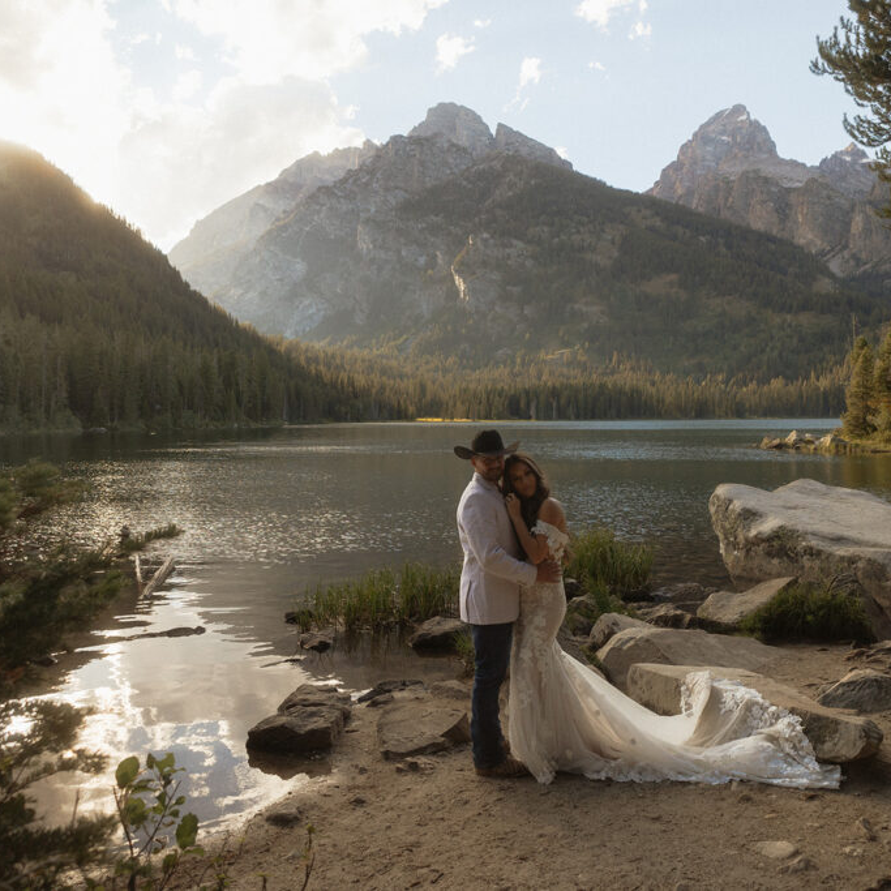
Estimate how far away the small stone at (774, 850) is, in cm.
486.3
